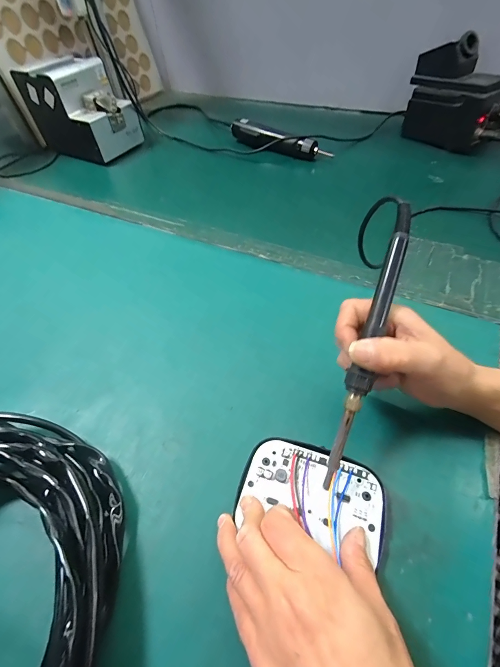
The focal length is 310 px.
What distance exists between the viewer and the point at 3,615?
220mm

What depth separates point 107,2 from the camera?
0.771m

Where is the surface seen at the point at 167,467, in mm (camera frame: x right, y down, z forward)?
(-70, 114, 266)

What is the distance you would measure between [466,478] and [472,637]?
97 millimetres

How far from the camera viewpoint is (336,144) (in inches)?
24.86

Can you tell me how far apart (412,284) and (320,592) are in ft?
1.136

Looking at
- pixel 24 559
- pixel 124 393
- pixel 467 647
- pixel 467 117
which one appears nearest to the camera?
pixel 467 647

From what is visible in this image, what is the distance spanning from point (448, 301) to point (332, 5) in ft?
1.921

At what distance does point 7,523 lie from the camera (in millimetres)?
252

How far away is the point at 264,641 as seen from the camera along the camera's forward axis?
167 millimetres

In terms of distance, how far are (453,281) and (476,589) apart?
0.316m

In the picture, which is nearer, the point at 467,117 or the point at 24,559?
the point at 24,559

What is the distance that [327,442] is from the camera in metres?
0.265

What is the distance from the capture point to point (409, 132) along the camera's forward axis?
2.104ft

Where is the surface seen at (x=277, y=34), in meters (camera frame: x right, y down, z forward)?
(0.064, -0.683, 0.714)

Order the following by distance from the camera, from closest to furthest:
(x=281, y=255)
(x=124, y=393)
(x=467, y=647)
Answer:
(x=467, y=647)
(x=124, y=393)
(x=281, y=255)

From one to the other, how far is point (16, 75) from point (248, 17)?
1.695 feet

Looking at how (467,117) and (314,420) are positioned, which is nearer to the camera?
(314,420)

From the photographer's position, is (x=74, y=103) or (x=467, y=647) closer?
(x=467, y=647)

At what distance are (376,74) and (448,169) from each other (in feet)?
0.966

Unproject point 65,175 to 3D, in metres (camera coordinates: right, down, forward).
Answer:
(-0.390, -0.333, 0.659)

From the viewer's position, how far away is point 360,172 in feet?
2.078

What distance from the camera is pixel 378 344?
211mm
